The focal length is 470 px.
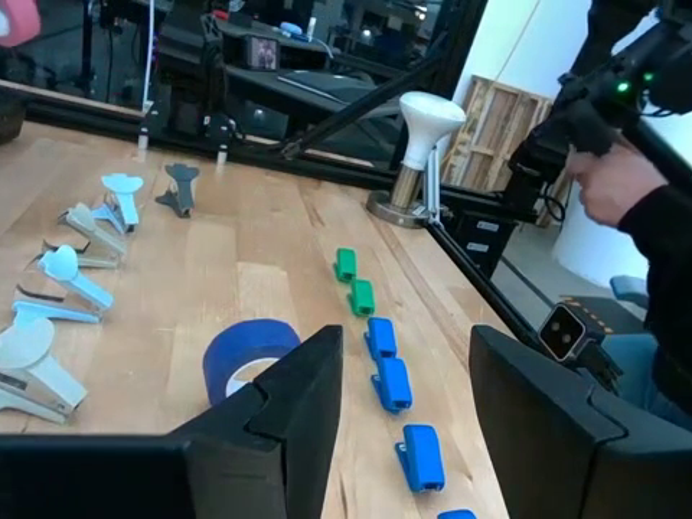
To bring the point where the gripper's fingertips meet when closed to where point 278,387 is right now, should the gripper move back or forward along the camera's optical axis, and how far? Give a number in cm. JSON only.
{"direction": "back", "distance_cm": 3.6}

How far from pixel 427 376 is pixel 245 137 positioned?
531mm

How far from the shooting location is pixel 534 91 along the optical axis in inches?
139.24

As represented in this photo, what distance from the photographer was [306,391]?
7.1cm

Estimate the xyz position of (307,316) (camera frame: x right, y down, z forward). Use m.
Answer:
(-0.034, 0.051, 0.422)

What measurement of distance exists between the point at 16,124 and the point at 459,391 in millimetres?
581

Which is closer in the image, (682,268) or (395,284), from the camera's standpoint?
(682,268)

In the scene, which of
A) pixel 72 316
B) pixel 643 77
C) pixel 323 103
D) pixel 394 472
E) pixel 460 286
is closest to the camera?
pixel 394 472

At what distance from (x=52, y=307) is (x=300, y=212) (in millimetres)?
350

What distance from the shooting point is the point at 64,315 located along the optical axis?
1.073 feet

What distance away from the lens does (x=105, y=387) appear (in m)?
0.29

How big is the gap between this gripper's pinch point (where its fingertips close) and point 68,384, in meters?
0.23

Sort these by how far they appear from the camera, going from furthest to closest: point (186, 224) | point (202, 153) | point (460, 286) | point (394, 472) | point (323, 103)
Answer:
point (323, 103)
point (202, 153)
point (460, 286)
point (186, 224)
point (394, 472)

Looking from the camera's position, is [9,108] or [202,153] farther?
[202,153]

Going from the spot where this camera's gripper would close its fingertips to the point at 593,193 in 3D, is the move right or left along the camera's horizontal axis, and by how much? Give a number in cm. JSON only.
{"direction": "right", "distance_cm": 20.3}

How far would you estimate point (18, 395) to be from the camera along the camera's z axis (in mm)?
261

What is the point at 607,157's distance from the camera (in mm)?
392

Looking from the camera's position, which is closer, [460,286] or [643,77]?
[643,77]

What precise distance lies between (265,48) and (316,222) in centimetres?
87.4

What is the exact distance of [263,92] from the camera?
1186 millimetres

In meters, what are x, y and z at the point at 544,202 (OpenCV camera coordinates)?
(0.411, -0.118, 0.953)

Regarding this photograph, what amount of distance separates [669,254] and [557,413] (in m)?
0.38

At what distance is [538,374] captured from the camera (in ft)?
0.25

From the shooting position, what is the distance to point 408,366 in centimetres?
40.1

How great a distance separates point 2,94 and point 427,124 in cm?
55.8

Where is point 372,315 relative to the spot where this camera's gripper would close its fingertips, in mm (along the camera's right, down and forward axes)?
(13, 34, 347)

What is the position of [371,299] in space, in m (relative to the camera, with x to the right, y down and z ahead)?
(0.025, 0.038, 0.449)
